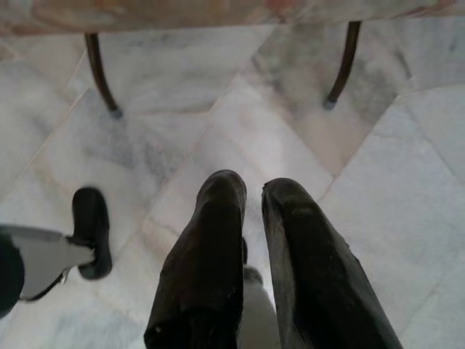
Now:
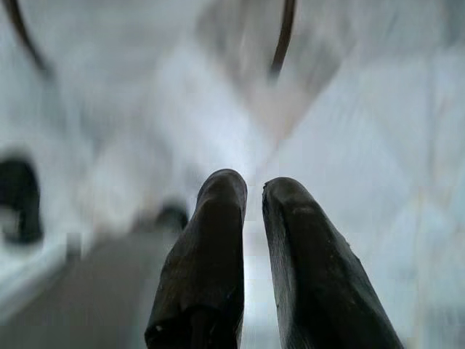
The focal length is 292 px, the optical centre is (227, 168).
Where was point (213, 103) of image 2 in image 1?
[268, 136]
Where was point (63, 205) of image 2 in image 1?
[129, 237]
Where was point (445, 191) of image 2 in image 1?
out of view
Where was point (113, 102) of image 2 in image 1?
[174, 138]
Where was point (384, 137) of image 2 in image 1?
[448, 165]
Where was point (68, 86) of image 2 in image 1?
[134, 125]
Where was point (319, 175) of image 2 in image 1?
[378, 206]
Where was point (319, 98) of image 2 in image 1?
[376, 127]
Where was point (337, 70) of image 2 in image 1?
[394, 98]
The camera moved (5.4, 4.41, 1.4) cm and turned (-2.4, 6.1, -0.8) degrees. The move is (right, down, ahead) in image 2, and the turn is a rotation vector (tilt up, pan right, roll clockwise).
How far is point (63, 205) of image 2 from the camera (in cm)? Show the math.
In image 1: (129, 237)
Lens distortion: small
With the camera's turn undone = (129, 237) rotated by (2.4, -6.1, 0.8) degrees = (93, 225)
Parallax in x = 93 - 63 = 30 px
Pixels from centre = 93 - 227 = -134 px
Depth = (focal length · move right - pixels from centre · move ahead) / parallax = (292 · 5.4 - (-134) · 1.4) / 30 = (1576.8 - (-187.6)) / 30 = 1764.4 / 30 = 58.8 cm
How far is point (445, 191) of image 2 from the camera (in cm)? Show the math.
In image 1: out of view, so can't triangulate
Depth by eye ≈ 68.0 cm
